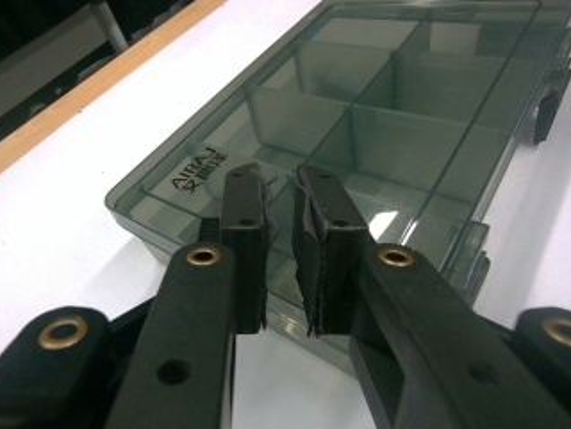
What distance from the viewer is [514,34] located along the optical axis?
8.29 inches

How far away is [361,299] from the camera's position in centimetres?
8.3

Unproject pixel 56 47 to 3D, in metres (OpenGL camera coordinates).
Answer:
(-0.910, 0.663, -1.452)

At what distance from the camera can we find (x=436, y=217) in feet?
0.397

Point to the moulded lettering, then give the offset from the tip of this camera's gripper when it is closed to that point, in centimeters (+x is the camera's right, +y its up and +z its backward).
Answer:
(193, 177), offset (-3.4, 1.1, -5.4)

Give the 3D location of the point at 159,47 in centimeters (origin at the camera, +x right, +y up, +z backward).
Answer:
(-14.3, 18.9, -42.6)

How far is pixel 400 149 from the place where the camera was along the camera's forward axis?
0.181 m

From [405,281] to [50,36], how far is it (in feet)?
5.972

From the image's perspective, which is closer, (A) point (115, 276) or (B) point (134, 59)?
(A) point (115, 276)

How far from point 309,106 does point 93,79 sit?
325mm

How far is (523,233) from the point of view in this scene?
0.554 feet

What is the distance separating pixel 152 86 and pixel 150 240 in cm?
21.5

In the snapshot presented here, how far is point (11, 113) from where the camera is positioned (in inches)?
55.67

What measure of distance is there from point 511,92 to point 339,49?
9.7cm

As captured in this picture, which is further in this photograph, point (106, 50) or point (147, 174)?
point (106, 50)

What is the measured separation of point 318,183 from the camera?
10.4 centimetres

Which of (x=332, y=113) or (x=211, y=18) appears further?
(x=211, y=18)

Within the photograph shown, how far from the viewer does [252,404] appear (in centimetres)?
14.1
